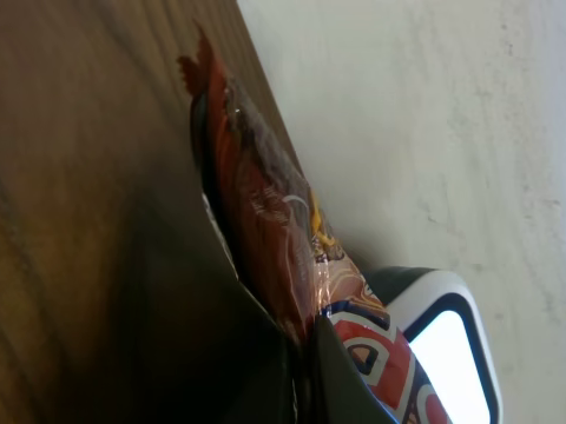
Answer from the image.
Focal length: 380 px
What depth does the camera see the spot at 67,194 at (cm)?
12.4 centimetres

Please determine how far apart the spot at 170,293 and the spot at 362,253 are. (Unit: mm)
112 millimetres

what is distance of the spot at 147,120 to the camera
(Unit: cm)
14.9 centimetres

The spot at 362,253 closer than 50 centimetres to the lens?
yes

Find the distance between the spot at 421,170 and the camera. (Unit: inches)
6.8 inches

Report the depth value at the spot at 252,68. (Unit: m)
0.195 metres

